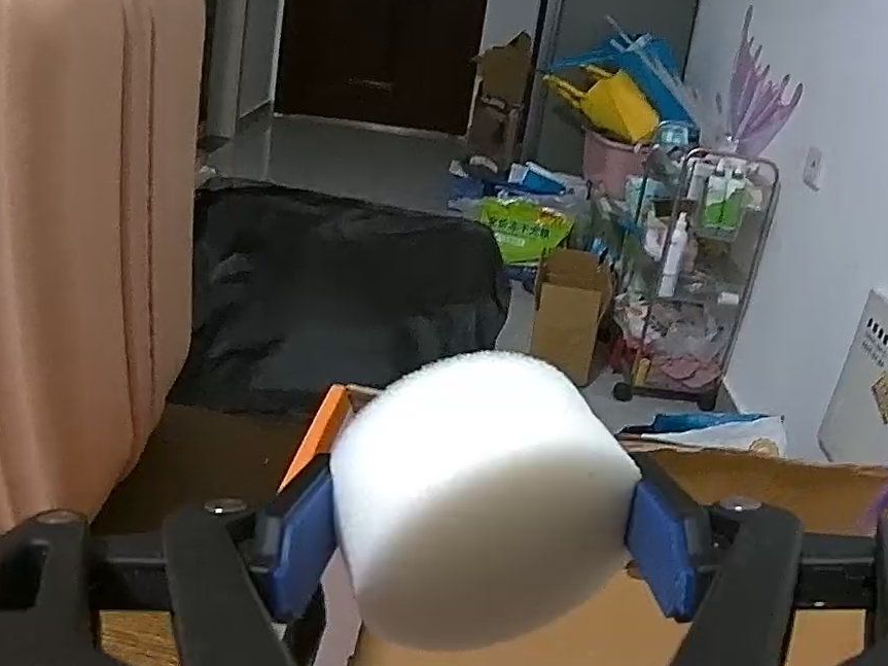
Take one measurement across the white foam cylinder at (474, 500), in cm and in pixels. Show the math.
Actual size ≈ 5.3 cm
Edges: (338, 539), (631, 457)
Apparent size = √((631 - 338)² + (539 - 457)²) = 304 px
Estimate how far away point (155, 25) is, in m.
0.247
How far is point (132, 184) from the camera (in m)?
0.251
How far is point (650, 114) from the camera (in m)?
2.330
